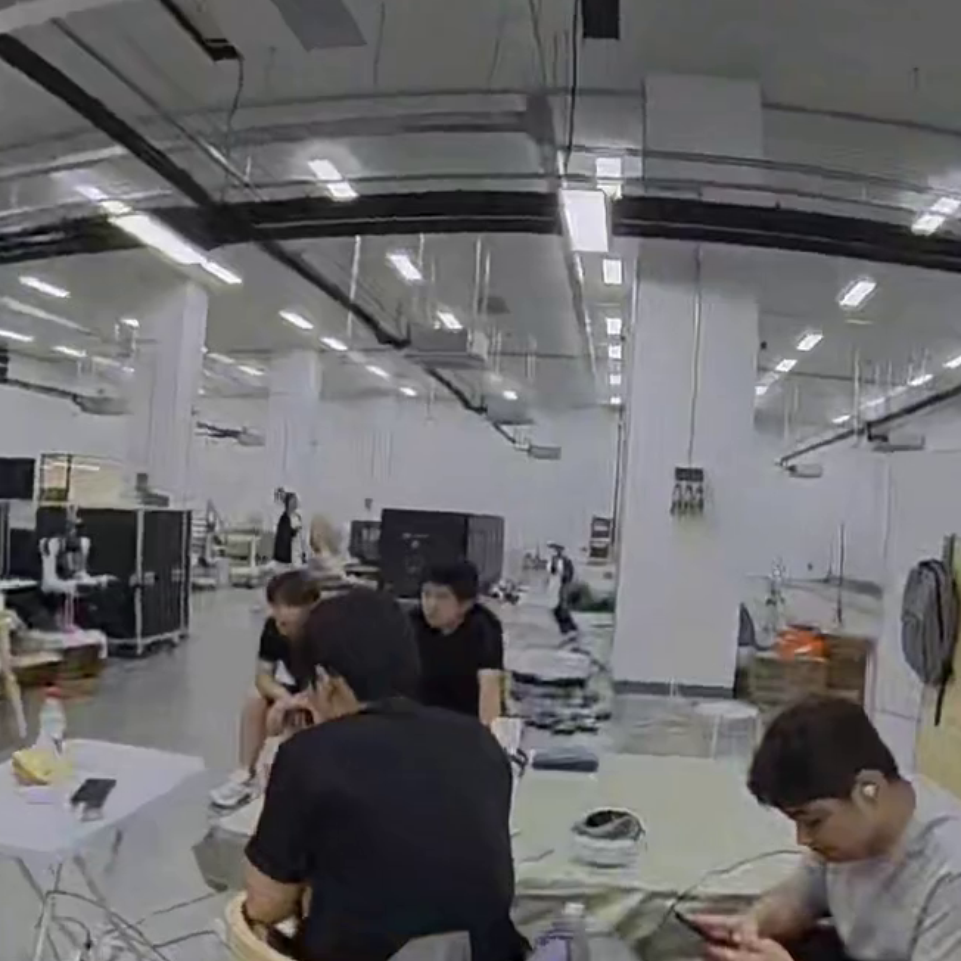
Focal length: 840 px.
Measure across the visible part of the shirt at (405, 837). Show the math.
Real span ≈ 40.4 cm
Opposite edges: (246, 850), (509, 830)
Span in the image = √((509 - 246)² + (850 - 830)²) = 264 px
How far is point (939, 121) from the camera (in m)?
6.22
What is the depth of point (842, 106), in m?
6.33
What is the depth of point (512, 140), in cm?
582.7
